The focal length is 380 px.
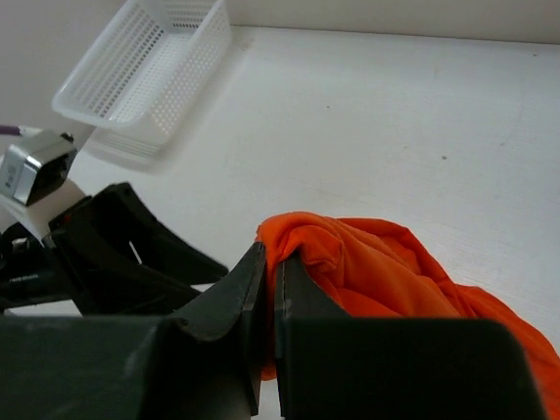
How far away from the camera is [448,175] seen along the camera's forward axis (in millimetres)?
508

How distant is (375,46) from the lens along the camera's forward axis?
2.170 feet

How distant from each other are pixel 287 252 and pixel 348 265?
3.5 cm

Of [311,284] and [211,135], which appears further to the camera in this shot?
[211,135]

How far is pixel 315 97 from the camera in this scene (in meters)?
0.659

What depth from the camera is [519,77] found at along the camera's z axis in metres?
0.534

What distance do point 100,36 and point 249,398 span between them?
0.897 m

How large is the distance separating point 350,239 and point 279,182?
46.1 cm

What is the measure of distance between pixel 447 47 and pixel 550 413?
51.9 cm

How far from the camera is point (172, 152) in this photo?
0.729 m

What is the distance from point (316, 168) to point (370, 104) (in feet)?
0.455

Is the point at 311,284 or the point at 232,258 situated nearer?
the point at 311,284

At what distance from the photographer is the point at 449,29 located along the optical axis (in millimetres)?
585

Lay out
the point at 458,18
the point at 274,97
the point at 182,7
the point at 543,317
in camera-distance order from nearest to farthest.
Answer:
the point at 543,317 < the point at 458,18 < the point at 274,97 < the point at 182,7

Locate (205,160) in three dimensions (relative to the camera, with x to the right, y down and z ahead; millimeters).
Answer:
(-133, -89, 689)

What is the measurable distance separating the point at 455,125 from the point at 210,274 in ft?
1.346

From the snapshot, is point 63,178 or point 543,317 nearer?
point 63,178

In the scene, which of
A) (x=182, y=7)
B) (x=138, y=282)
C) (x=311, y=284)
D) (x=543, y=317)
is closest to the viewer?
(x=311, y=284)

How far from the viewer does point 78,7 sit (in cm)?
79.0

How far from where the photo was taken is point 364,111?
0.608 meters

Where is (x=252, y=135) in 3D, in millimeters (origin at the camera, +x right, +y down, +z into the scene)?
(-48, -130, 673)

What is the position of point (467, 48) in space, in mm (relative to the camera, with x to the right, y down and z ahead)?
(293, -253, 588)

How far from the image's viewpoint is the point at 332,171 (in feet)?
1.897
